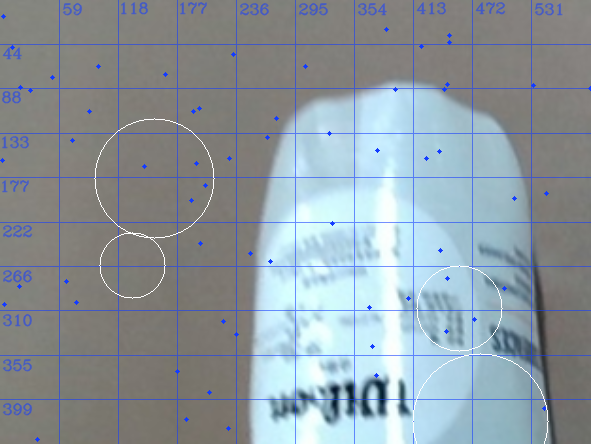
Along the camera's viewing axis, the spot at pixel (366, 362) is 162mm out.
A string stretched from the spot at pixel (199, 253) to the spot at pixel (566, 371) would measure 133mm.
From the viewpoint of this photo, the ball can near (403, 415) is 155mm away.
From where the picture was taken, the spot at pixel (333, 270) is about 175mm away.
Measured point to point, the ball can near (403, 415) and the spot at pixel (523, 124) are 153mm apart.
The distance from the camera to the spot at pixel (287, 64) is 333mm.
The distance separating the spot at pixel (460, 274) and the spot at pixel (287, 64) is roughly 182mm.
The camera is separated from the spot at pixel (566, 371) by 242mm.
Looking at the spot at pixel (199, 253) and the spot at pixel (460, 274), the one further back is the spot at pixel (199, 253).
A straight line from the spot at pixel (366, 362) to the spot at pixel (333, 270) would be 22mm long.
